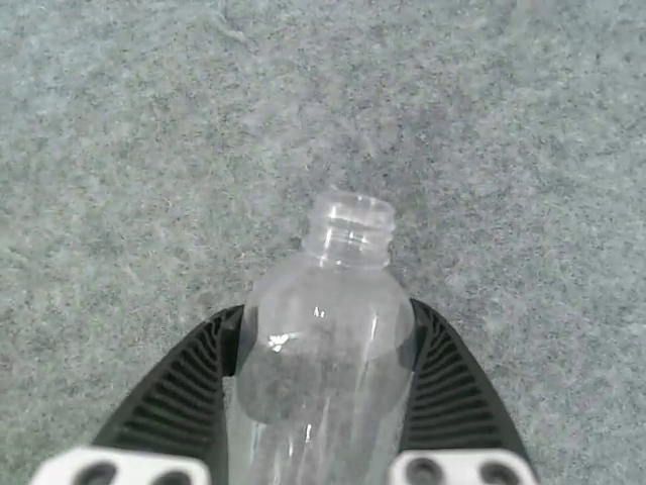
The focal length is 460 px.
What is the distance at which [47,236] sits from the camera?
0.692ft

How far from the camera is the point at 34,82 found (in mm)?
229

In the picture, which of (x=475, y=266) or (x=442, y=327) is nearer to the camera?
(x=442, y=327)

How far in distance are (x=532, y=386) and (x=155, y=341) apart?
15.6cm

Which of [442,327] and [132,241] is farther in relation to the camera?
[132,241]

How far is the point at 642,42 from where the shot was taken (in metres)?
0.215

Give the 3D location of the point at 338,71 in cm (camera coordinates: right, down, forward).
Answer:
(1.0, -8.1, 22.1)

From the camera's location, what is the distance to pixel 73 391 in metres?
0.193

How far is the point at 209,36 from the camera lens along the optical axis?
0.752 feet

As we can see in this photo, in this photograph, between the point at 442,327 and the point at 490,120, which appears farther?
the point at 490,120

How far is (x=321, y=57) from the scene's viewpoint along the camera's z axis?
0.732 feet

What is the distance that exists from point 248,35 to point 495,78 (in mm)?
121

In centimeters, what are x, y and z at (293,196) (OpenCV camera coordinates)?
(-1.2, -2.0, 20.9)

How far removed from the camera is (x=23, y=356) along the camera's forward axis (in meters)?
0.198

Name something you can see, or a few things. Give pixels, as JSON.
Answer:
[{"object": "clear bottle", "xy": [328, 354]}]

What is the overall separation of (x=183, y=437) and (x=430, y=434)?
0.150 feet

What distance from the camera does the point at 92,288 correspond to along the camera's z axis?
0.669 feet

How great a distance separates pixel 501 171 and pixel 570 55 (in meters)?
0.068
